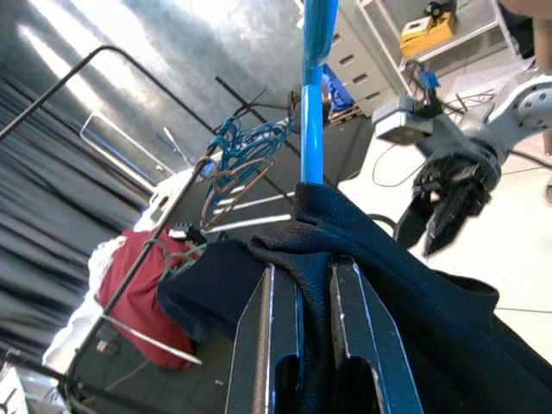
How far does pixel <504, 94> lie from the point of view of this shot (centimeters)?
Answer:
39.3 cm.
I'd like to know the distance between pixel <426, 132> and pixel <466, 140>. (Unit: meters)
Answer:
0.050 m.
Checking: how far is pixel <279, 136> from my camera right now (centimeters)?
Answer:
107.6 cm.
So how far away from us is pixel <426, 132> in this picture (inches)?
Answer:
13.8 in.
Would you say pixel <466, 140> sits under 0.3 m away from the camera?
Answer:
No.
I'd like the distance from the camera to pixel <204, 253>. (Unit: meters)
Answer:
0.973 m.
